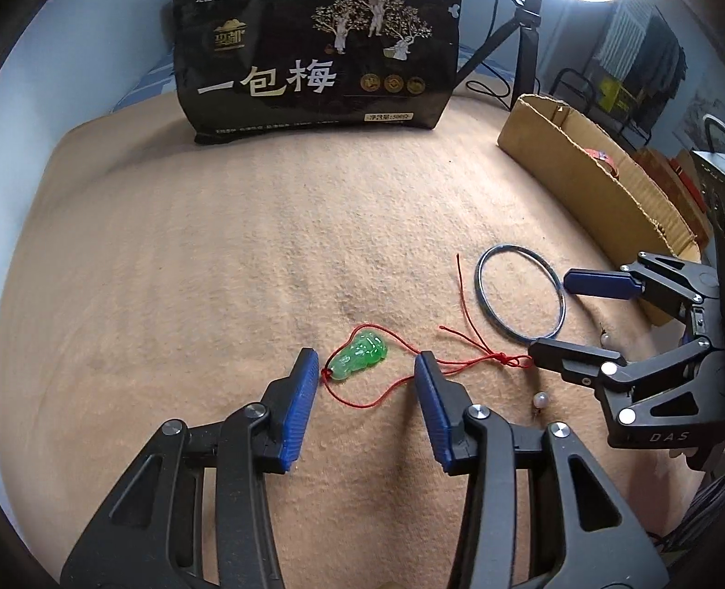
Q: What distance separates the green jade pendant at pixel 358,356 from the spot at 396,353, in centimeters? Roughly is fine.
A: Between the green jade pendant at pixel 358,356 and the spot at 396,353, the distance is 2 centimeters.
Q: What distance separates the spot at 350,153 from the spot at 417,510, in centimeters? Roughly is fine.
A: Between the spot at 350,153 and the spot at 417,510, the distance is 23 centimeters.
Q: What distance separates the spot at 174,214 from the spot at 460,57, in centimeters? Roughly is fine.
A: Between the spot at 174,214 and the spot at 460,57, the distance is 75 centimeters.
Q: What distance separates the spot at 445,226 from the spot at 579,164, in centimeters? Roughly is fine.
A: Between the spot at 445,226 and the spot at 579,164, the distance is 14 centimeters.
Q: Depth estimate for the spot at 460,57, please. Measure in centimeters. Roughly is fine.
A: The spot at 460,57 sits 50 centimeters from the camera.
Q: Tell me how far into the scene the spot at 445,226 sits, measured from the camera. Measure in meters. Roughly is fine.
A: The spot at 445,226 has a depth from the camera of 0.17 meters.
